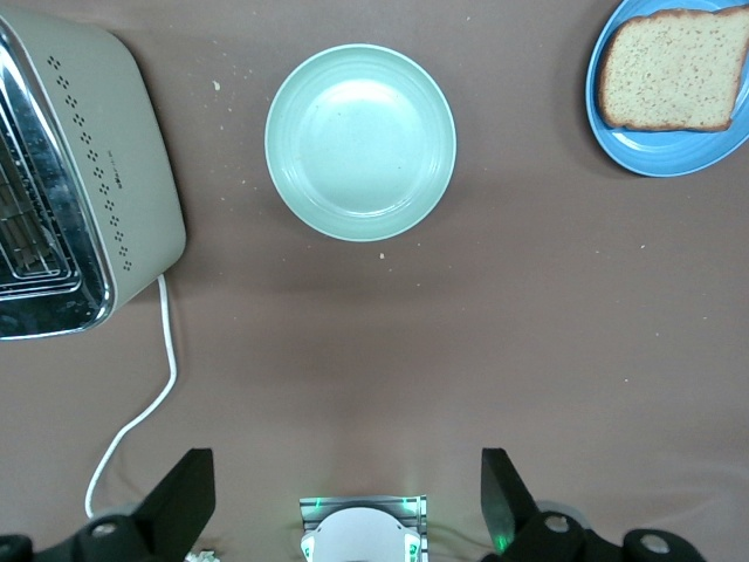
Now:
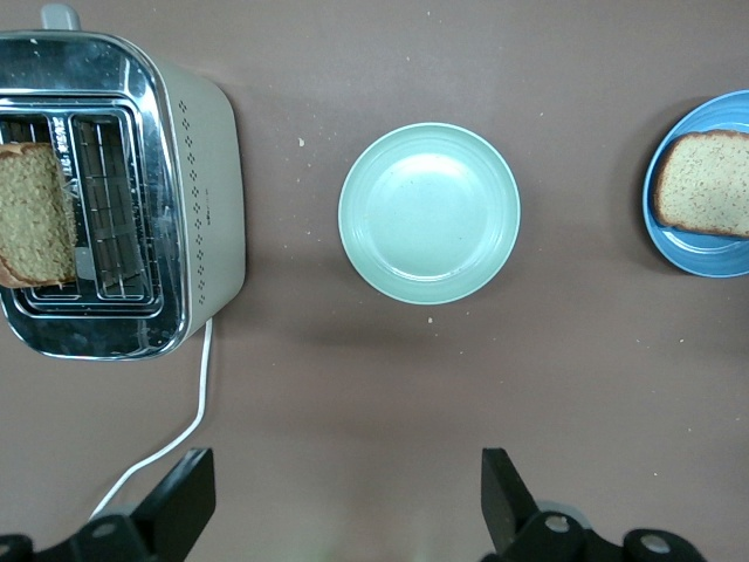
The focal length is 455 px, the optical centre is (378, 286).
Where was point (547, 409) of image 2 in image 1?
[511, 330]
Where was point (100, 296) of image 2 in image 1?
[16, 276]
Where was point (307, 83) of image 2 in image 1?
[210, 18]
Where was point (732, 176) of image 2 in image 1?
[681, 62]
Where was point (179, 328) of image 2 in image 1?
[105, 297]
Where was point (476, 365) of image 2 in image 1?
[435, 295]
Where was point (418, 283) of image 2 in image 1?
[362, 220]
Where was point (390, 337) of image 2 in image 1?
[344, 278]
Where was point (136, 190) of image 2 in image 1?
[21, 162]
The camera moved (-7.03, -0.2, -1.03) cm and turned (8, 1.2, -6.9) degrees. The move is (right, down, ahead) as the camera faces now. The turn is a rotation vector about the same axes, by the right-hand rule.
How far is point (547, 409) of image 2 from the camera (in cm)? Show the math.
Match in image 1: (511, 330)
Lens distortion: small
Without the rotation = (511, 330) rotated by (-8, -1.2, 6.9) degrees = (494, 410)
Parallax in x = 494 - 547 = -53 px
Pixels from centre = 494 - 378 = 116 px
Depth = (focal length * move right - pixels from centre * move ahead) / parallax = (455 * (-7.03) - 116 * (-1.03)) / (-53) = (-3198.65 - (-119.48)) / (-53) = -3079.17 / (-53) = 58.1 cm
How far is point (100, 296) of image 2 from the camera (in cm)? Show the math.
Match in image 1: (16, 276)
Lens distortion: small
Without the rotation = (16, 276) rotated by (-8, -1.2, 6.9) degrees = (0, 295)
Parallax in x = 0 - 100 = -100 px
Pixels from centre = 0 - 378 = -378 px
Depth = (focal length * move right - pixels from centre * move ahead) / parallax = (455 * (-7.03) - (-378) * (-1.03)) / (-100) = (-3198.65 - 389.34) / (-100) = -3587.99 / (-100) = 35.9 cm
